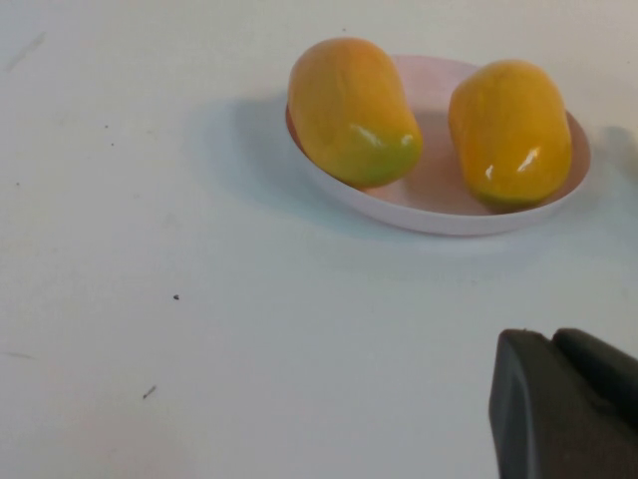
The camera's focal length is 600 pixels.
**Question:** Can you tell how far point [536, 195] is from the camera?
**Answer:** Approx. 31.7 cm

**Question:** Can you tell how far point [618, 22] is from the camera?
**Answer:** Approx. 59.0 cm

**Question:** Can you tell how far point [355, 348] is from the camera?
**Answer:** Approx. 26.7 cm

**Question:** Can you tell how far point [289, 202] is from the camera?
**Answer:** Approx. 34.0 cm

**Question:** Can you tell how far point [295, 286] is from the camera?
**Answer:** Approx. 29.2 cm

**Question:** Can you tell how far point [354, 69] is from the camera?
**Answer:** Approx. 32.9 cm

